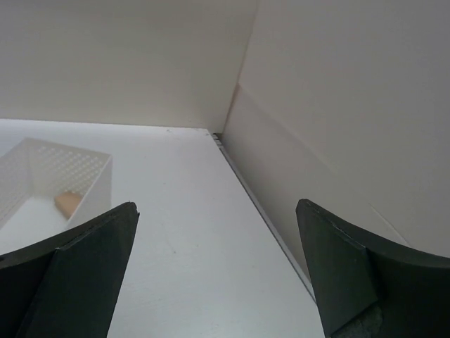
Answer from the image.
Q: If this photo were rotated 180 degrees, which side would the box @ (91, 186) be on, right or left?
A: right
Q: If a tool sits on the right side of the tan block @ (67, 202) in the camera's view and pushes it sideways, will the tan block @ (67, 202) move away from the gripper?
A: yes
